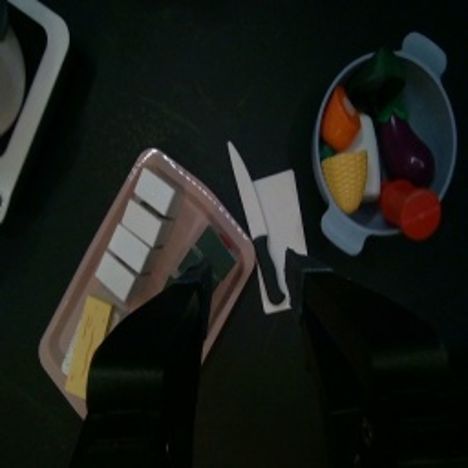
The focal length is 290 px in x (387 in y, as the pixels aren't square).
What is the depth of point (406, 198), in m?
0.220
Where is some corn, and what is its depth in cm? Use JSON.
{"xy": [348, 178], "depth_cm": 23.4}
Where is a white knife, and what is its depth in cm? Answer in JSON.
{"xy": [251, 207], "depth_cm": 29.6}
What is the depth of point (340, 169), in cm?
23.4
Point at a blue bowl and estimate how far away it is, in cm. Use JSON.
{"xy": [425, 75], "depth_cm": 24.4}
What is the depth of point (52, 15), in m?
0.278
